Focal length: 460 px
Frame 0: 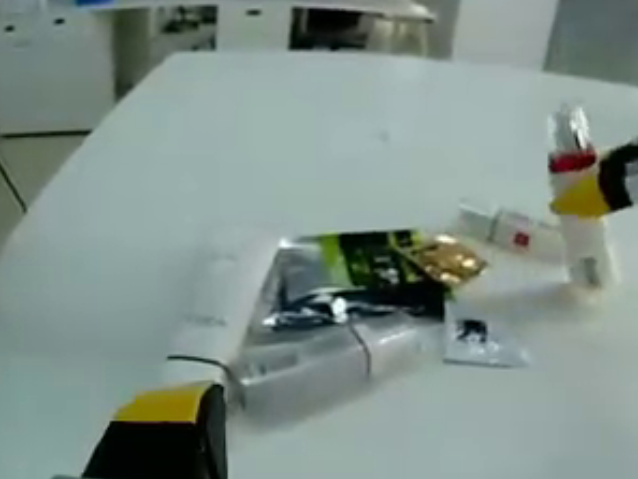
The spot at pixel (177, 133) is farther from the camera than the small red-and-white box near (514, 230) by 22 centimeters.
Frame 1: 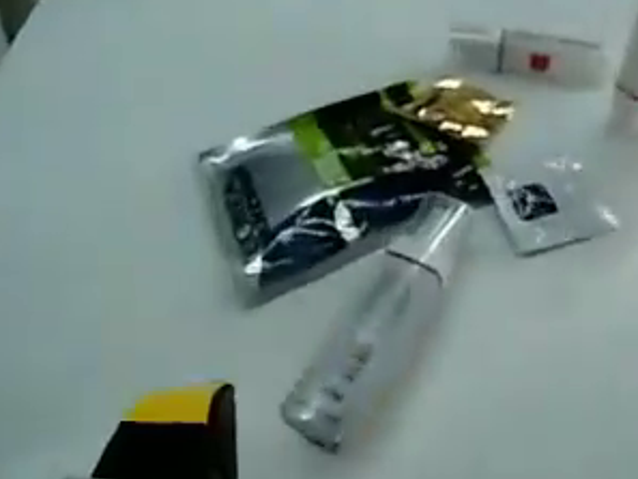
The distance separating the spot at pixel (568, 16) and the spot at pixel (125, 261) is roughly 43 centimeters.
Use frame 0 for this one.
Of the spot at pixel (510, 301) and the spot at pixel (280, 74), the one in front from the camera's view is the spot at pixel (510, 301).
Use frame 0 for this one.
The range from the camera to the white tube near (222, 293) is 31 centimeters.
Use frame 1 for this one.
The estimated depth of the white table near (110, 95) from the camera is 36 centimeters.
